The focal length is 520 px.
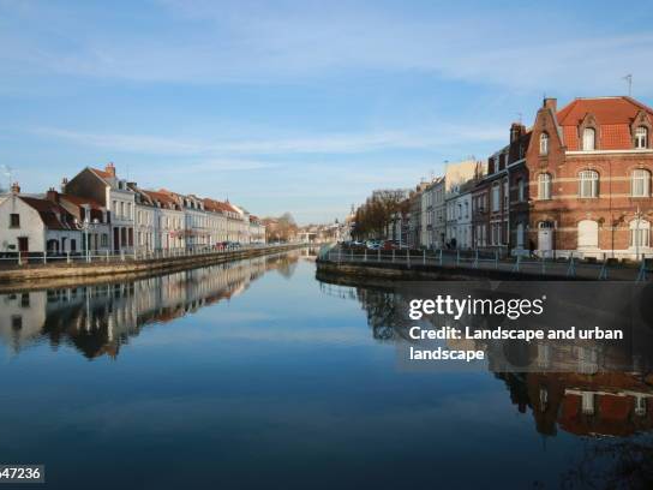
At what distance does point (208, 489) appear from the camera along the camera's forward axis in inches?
301

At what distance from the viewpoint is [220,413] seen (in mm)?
10768

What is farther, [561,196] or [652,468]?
[561,196]

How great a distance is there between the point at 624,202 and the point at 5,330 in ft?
111

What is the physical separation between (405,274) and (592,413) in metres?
28.5

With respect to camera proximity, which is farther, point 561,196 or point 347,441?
point 561,196

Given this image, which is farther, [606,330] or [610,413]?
[606,330]

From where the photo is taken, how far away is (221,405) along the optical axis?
11307mm

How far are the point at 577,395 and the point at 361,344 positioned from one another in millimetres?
7547

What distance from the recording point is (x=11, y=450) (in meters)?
8.99

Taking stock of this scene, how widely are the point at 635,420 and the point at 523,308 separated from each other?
8.17 m

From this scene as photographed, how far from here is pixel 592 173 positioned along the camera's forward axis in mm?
32797

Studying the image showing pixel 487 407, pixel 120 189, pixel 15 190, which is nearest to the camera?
pixel 487 407

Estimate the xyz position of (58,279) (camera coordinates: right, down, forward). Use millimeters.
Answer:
(-20362, 2599, 39376)

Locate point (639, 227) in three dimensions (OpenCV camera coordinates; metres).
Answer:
(19.54, -1.09, 32.25)

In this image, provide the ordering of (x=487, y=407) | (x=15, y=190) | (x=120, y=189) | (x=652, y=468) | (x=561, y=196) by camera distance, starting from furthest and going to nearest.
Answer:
(x=120, y=189), (x=15, y=190), (x=561, y=196), (x=487, y=407), (x=652, y=468)

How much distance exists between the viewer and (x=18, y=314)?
951 inches

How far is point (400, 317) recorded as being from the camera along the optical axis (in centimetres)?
2348

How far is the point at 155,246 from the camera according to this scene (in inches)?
2625

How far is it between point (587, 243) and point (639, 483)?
94.1ft

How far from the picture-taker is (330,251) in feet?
205

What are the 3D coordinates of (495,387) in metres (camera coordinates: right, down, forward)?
(4.04, 3.41, 12.39)

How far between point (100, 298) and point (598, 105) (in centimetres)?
3402
